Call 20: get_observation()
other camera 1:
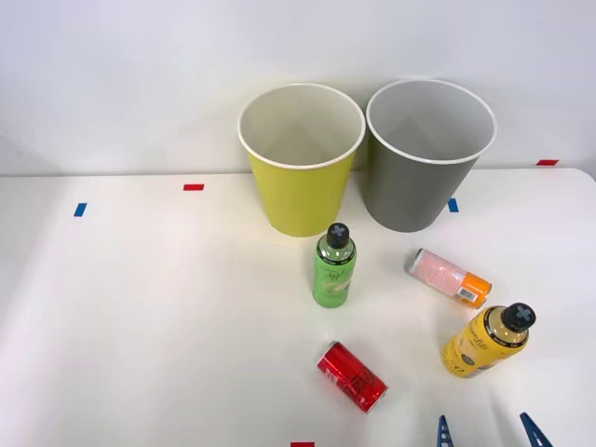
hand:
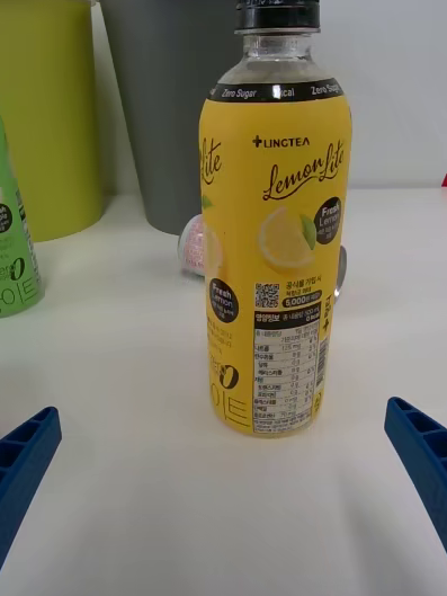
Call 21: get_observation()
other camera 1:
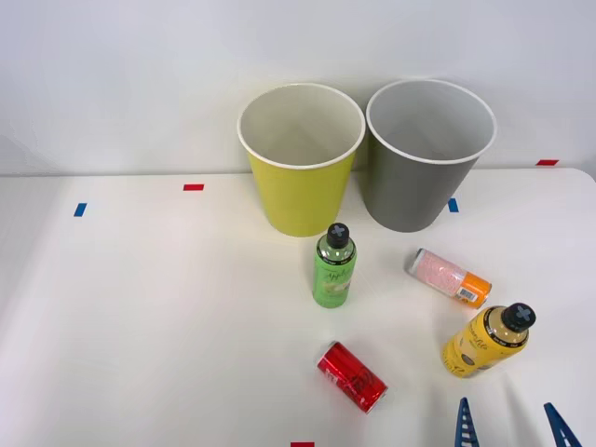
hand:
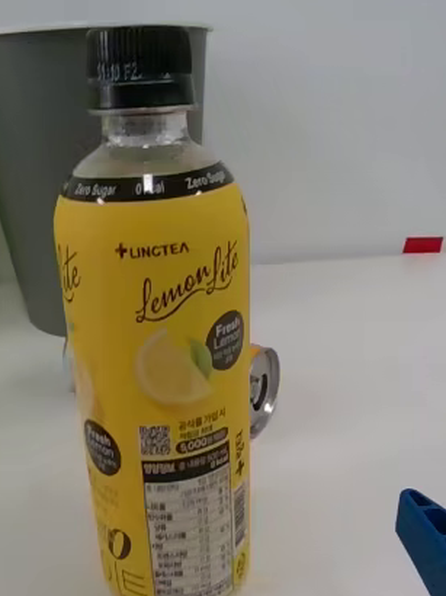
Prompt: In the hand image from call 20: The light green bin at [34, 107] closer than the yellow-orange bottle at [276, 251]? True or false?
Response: False

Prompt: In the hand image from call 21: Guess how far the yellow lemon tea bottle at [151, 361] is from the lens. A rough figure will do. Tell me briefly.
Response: 7 inches from the camera.

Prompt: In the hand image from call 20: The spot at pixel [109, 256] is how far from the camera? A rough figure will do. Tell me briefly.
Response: Somewhere near 17 inches.

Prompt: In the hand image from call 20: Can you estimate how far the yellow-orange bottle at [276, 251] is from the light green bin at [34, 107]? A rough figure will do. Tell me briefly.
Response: 14 inches

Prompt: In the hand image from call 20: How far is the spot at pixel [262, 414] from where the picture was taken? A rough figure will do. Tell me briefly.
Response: 9 inches from the camera.

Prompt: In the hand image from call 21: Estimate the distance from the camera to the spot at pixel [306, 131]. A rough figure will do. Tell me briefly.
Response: The depth is 24 inches.

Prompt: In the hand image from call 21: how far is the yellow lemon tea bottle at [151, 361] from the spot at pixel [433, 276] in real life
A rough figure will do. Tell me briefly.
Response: It's about 19 inches.

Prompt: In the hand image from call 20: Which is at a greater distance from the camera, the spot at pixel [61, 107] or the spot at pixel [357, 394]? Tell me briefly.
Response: The spot at pixel [61, 107].

